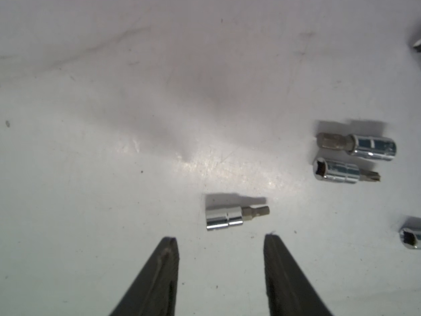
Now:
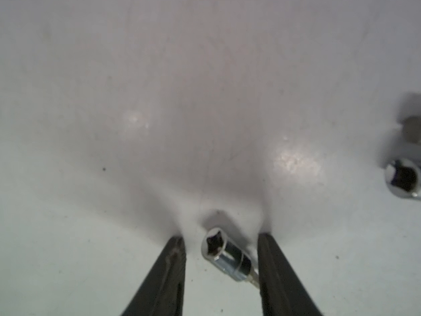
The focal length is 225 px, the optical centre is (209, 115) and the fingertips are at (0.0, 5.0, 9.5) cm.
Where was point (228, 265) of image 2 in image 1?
[221, 224]
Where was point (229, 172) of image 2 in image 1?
[220, 170]
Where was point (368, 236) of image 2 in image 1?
[313, 213]
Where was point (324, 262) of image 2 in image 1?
[287, 237]
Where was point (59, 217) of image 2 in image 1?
[106, 209]
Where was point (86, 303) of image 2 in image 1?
[112, 286]
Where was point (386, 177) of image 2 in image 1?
[313, 170]
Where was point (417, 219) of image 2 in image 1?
[340, 199]
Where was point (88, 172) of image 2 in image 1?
[131, 174]
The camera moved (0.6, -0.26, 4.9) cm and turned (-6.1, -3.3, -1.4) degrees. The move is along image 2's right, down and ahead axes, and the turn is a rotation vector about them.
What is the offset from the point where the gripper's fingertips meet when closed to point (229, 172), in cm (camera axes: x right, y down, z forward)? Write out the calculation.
Same point in image 1: (220, 170)
Lens distortion: small
Corrected for the turn = (220, 170) rotated by (6.1, 3.3, 1.4) degrees = (232, 146)
Parallax in y = 146 - 172 = -26 px
Pixels from centre = 146 - 115 = 31 px
Depth = (focal length × move down - pixels from centre × move ahead) / parallax = (225 × (-0.26) - 31 × 4.9) / (-26) = (-58.5 - 151.9) / (-26) = -210.4 / (-26) = 8.1 cm
Right of the camera = (x - centre x) × depth / focal length = (229 - 209) × 8.1 / 225 = 0.7 cm
Down from the camera = (y - centre y) × depth / focal length = (172 - 115) × 8.1 / 225 = 2.1 cm
Offset = (right, down, depth) - fingertips = (0.7, 2.1, 8.1) - (0.0, 5.0, 9.5) = (0.7, -2.9, -1.4) cm
Between the fingers? no
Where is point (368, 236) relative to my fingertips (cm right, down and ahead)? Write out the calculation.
Same point in image 1: (313, 213)
Lens distortion: small
Corrected for the turn = (313, 213) rotated by (6.1, 3.3, 1.4) degrees = (322, 191)
Parallax in x = 322 - 368 = -46 px
Pixels from centre = 322 - 209 = 113 px
Depth = (focal length × move right - pixels from centre × move ahead) / parallax = (225 × 0.6 - 113 × 4.9) / (-46) = (135 - 553.7) / (-46) = -418.7 / (-46) = 9.1 cm
Right of the camera ≈ 6.5 cm
Down from the camera ≈ 4.6 cm
Offset = (right, down, depth) - fingertips = (6.5, 4.6, 9.1) - (0.0, 5.0, 9.5) = (6.5, -0.4, -0.4) cm
Between the fingers? no
